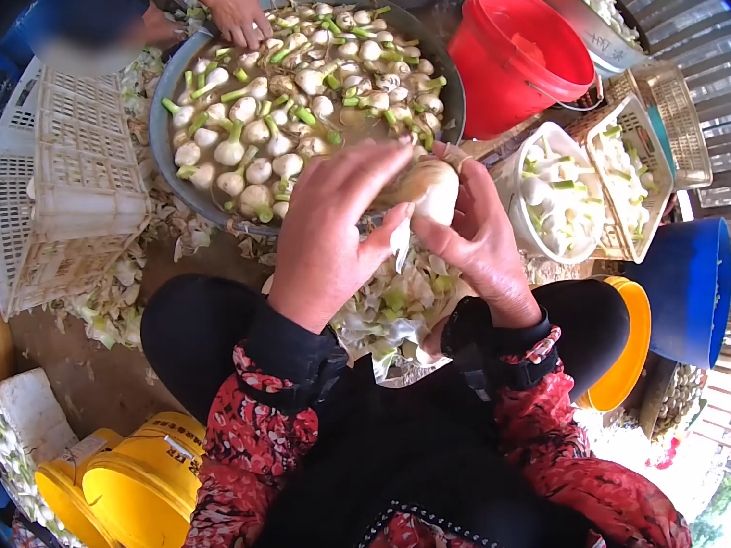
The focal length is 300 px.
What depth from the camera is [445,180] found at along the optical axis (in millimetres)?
230

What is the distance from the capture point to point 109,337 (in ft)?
1.691

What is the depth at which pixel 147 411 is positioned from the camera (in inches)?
23.14

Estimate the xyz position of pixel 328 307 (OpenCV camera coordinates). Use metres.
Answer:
(-0.027, 0.024, 0.213)

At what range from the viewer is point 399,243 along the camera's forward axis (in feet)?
0.723

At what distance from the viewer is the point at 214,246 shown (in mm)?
612

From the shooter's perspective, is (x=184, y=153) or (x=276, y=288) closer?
(x=276, y=288)

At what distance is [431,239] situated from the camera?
22.8cm

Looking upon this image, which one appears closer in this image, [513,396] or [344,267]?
[344,267]

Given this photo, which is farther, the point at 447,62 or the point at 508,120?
the point at 508,120

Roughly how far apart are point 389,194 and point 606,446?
1524 millimetres

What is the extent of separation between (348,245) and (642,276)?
1.118 metres

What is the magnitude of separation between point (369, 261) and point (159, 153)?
46.7 centimetres

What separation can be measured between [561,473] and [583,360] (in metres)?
0.180

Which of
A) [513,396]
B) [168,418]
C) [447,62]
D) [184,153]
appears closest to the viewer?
[513,396]

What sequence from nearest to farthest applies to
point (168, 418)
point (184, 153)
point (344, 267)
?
point (344, 267), point (184, 153), point (168, 418)

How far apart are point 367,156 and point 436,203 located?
0.067m

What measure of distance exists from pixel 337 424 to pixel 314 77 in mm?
576

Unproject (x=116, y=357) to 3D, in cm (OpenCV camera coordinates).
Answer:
(-65.6, 21.2, 54.3)

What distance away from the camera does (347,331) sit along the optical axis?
61.4 centimetres

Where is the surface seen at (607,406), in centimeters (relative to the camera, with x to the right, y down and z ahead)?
(55.3, 30.0, 45.2)

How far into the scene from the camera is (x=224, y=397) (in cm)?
22.4

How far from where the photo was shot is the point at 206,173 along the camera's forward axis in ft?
1.479
